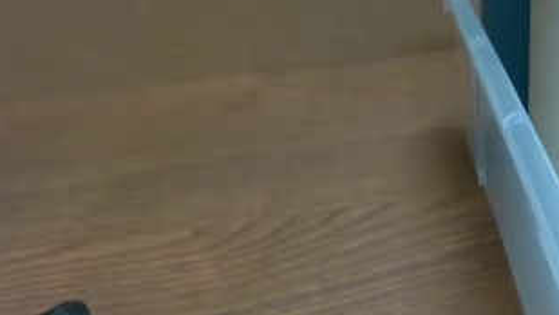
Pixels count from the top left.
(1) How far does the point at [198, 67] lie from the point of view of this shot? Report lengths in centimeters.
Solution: About 63.3 cm.
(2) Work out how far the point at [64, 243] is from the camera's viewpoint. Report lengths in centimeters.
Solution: The point at [64, 243] sits about 42.9 cm away.
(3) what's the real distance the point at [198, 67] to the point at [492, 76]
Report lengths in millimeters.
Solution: Straight line: 421 mm.
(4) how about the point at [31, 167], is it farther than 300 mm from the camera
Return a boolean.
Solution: True
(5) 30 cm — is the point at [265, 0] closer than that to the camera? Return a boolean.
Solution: False
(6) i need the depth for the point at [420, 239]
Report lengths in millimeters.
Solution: About 363 mm from the camera.
